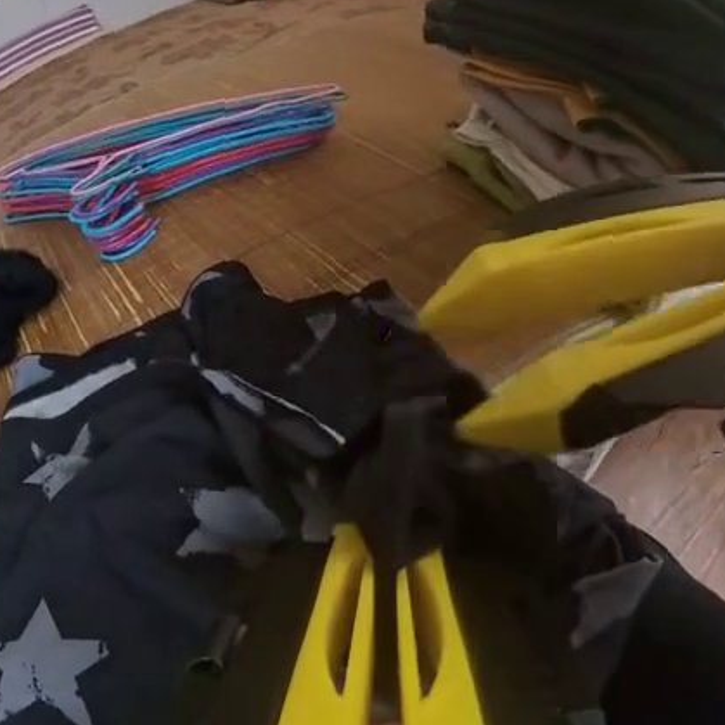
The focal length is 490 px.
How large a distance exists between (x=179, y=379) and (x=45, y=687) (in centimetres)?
23.5

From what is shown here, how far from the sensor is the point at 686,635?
20.4cm

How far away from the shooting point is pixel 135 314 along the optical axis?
0.464 metres

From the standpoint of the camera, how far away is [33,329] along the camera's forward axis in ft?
1.556

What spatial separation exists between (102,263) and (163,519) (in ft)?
1.228

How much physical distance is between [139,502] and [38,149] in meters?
0.920

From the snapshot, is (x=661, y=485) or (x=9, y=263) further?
(x=661, y=485)

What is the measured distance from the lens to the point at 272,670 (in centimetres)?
7.1

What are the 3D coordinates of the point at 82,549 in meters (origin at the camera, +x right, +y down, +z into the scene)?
(-0.181, 0.105, 0.269)

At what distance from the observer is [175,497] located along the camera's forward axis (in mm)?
287

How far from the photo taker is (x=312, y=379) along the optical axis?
0.360 m

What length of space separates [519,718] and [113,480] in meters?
0.306

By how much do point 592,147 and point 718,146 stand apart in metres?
0.130

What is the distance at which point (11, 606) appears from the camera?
0.766ft

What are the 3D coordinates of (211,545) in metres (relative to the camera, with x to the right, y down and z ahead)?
(-0.091, 0.103, 0.267)

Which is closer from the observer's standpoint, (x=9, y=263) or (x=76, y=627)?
(x=76, y=627)

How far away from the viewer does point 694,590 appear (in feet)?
0.742

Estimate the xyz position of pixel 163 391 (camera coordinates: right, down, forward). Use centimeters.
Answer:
(-15.3, 1.6, 36.8)

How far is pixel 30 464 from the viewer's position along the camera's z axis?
32.7cm

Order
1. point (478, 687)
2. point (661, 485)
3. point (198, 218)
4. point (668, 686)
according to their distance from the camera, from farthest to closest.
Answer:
point (661, 485) > point (198, 218) > point (668, 686) > point (478, 687)

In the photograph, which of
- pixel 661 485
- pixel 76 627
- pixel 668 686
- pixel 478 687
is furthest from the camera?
pixel 661 485

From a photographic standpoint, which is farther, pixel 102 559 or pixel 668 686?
pixel 102 559

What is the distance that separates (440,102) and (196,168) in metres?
0.391
